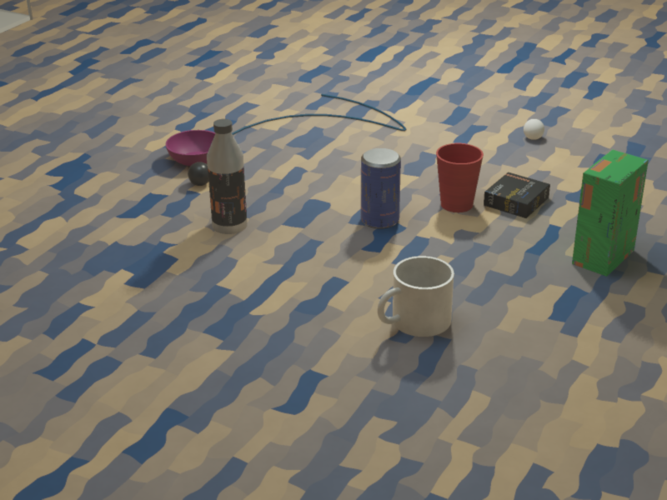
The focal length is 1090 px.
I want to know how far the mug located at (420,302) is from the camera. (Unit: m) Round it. ~1.5 m
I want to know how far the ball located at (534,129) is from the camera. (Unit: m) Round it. ~2.1 m
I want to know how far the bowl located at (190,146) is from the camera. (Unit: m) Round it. ~2.1 m
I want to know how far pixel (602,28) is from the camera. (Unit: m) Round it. ~2.6 m
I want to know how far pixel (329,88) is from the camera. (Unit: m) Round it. ~2.3 m
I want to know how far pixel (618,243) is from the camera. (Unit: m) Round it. ~1.7 m
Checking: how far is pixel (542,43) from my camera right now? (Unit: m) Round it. ~2.5 m
